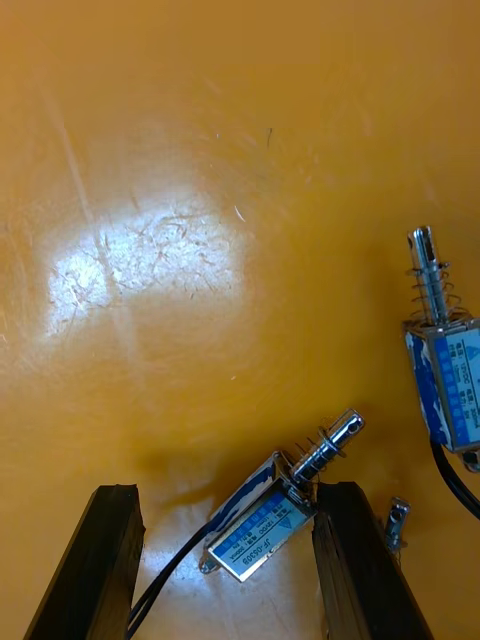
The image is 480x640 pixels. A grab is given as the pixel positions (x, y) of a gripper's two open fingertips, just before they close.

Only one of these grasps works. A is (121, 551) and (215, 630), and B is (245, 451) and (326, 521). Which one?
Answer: B

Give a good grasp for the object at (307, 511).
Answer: [[205, 472], [299, 559]]

